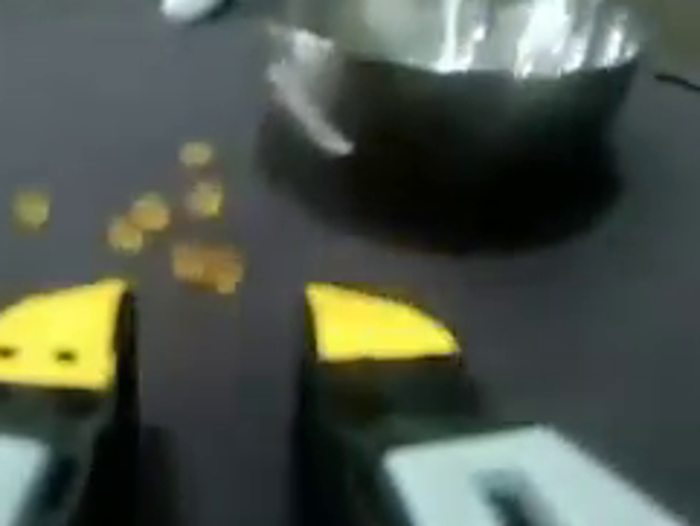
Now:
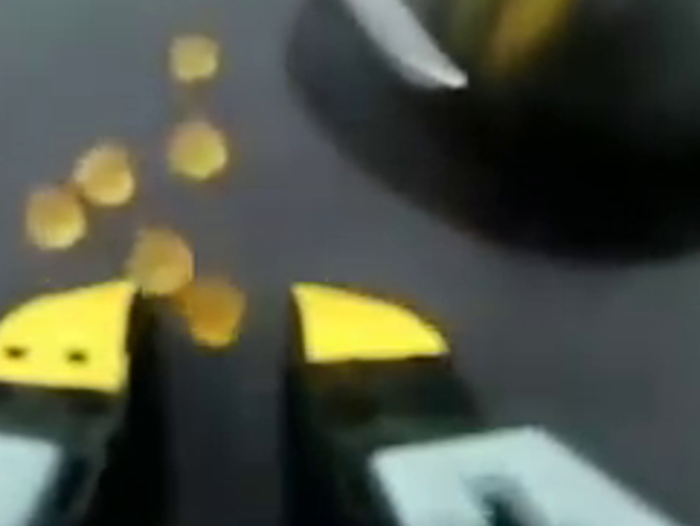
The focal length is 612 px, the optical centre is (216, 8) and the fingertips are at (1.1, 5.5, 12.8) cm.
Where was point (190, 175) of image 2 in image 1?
[201, 215]
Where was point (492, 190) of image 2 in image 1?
[400, 207]
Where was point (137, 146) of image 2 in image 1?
[168, 196]
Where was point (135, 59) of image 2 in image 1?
[153, 152]
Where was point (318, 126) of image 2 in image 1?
[277, 189]
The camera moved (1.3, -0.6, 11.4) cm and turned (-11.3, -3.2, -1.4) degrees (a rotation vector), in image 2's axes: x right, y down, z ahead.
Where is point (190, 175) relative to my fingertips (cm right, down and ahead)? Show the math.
Same point in image 1: (201, 215)
Lens distortion: too large to triangulate
Depth by eye ≈ 16.3 cm
Right of the camera ≈ -0.7 cm
Down from the camera ≈ 4.6 cm
Offset = (right, down, depth) - fingertips = (-0.7, 4.6, 16.3) - (1.1, 5.5, 12.8) = (-1.8, -0.9, 3.5) cm
Would the fingertips close on that exact spot? no
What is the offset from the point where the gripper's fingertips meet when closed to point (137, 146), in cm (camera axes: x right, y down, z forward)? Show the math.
Same point in image 1: (168, 196)
Lens distortion: too large to triangulate
Depth by eye ≈ 17.4 cm
Right of the camera = (x - centre x) * depth / focal length = (137 - 216) * 17.4 / 612 = -2.2 cm
Down from the camera = (y - centre y) * depth / focal length = (146 - 8) * 17.4 / 612 = 3.9 cm
Offset = (right, down, depth) - fingertips = (-2.2, 3.9, 17.4) - (1.1, 5.5, 12.8) = (-3.3, -1.6, 4.6) cm
Would the fingertips close on that exact spot? no
